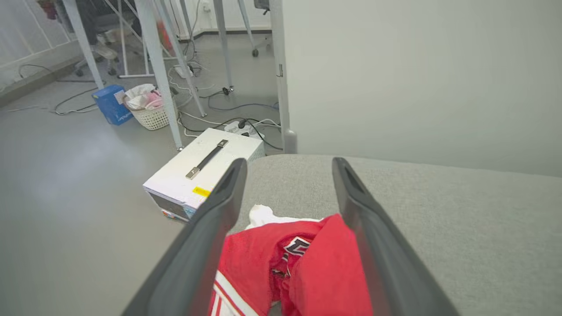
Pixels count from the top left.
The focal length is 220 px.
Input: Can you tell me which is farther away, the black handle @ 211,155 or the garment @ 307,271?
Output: The black handle.
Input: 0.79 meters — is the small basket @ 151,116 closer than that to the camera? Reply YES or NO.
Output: NO.
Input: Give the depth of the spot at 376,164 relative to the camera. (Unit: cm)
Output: 40.7 centimeters.
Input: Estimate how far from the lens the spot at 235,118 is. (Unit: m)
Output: 1.158 meters.
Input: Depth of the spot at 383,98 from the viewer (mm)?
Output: 537 millimeters.
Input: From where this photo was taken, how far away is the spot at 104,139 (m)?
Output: 1.199 meters.
